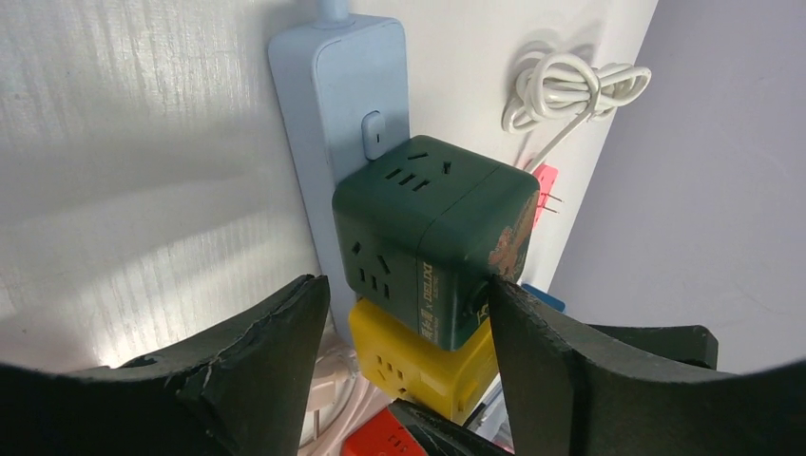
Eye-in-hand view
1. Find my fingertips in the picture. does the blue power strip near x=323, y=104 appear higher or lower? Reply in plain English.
In the picture, the blue power strip near x=323, y=104 appears higher than the fingertips.
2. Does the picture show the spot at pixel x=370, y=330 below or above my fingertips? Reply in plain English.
In the picture, the spot at pixel x=370, y=330 is below the fingertips.
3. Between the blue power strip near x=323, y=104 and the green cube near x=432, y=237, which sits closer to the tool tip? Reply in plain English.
Weighing the blue power strip near x=323, y=104 against the green cube near x=432, y=237, the one closer to the hand is the green cube.
